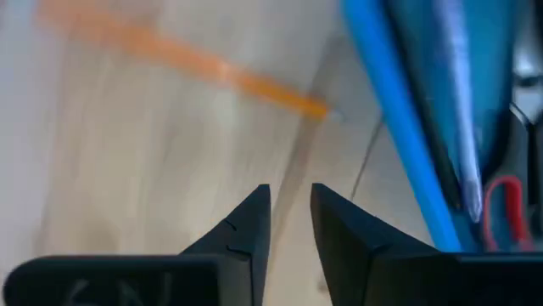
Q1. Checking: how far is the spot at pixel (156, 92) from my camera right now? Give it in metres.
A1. 0.152 m

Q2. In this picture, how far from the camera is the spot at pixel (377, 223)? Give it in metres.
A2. 0.073 m

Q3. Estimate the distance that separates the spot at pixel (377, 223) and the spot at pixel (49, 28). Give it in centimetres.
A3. 18.0 cm

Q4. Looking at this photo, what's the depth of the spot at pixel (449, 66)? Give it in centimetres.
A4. 14.4 cm

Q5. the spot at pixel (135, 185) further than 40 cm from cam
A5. No

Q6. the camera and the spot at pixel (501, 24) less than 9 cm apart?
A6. No

